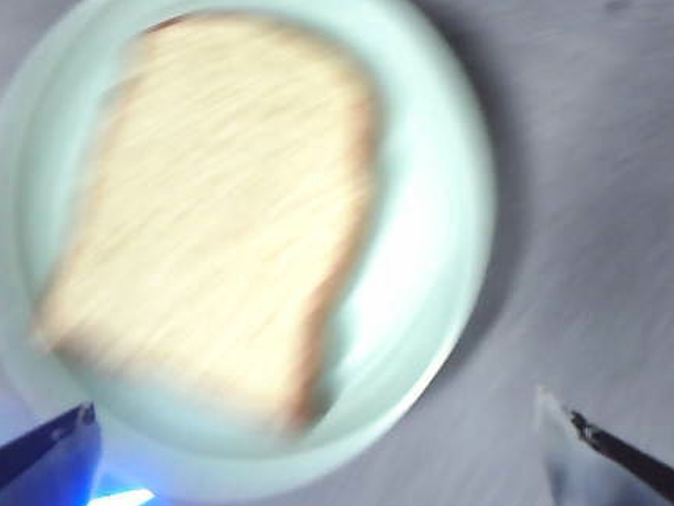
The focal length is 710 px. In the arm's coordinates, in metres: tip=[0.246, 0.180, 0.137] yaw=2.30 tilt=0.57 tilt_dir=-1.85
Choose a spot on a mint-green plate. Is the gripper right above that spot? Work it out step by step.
Mint-green plate: at (400, 314)
Going straight down, the gripper lands at: (437, 391)
Error right in the image ≈ -0.012 m
Error up in the image ≈ 0.027 m
Image right, in the arm's axes = (cos(yaw), sin(yaw)) = (cos(2.30), sin(2.30)) = (-0.666, 0.746)
Image up, in the arm's axes = (-sin(yaw), cos(yaw)) = (-0.746, -0.666)
Move = error right · image right + error up · image up = -0.012 · (-0.666, 0.746) + 0.027 · (-0.746, -0.666) = (-0.012, -0.027) m
Target = tip + move = (0.246, 0.180) + (-0.012, -0.027) = (0.234, 0.153) m
Length of the move = √((-0.012)² + (-0.027)²) = 0.030 m
Lined up (within 0.02 m)? 0.030 ≥ 0.02, so no
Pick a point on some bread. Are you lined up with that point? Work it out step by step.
Bread: at (202, 275)
Going straight down, the gripper lands at: (437, 391)
Error right in the image ≈ -0.085 m
Error up in the image ≈ 0.042 m
Image right, in the arm's axes = (cos(yaw), sin(yaw)) = (cos(2.30), sin(2.30)) = (-0.666, 0.746)
Image up, in the arm's axes = (-sin(yaw), cos(yaw)) = (-0.746, -0.666)
Move = error right · image right + error up · image up = -0.085 · (-0.666, 0.746) + 0.042 · (-0.746, -0.666) = (0.025, -0.091) m
Target = tip + move = (0.246, 0.180) + (0.025, -0.091) = (0.271, 0.089) m
Length of the move = √(0.025² + (-0.091)²) = 0.094 m
Lined up (within 0.02 m)? 0.094 ≥ 0.02, so no
